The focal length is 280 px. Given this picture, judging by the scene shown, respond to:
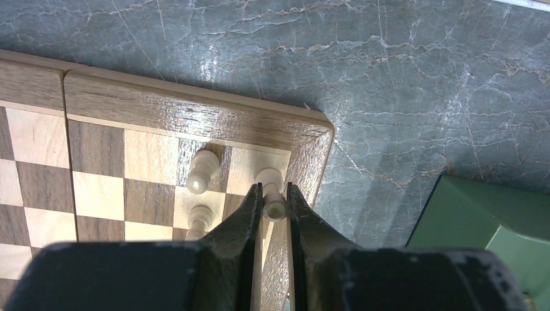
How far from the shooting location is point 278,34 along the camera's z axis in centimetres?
15.9

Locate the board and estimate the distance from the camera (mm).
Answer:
(195, 113), 149 mm

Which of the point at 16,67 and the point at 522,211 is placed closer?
the point at 16,67

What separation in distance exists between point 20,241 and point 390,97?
25.2 cm

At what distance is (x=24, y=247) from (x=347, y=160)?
0.717 feet

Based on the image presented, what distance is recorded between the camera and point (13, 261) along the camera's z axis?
18.2cm

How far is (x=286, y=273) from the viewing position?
0.199 metres

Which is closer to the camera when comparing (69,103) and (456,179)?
(69,103)

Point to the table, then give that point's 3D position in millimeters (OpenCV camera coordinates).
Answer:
[421, 77], at (88, -49, 173)

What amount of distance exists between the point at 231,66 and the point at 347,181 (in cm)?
11.0

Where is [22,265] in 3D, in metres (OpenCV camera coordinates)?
(-0.170, 0.072, 0.184)

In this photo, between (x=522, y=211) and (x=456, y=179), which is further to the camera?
(x=456, y=179)

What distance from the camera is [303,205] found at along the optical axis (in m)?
0.110

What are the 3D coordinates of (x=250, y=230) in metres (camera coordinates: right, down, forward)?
(-0.009, 0.023, 0.086)

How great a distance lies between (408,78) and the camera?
0.565 ft

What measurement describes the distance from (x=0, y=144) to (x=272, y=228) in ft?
0.523

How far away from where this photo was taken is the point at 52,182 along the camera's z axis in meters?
0.161

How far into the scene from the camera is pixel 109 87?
0.465 feet

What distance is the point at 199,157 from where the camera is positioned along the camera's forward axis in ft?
0.501
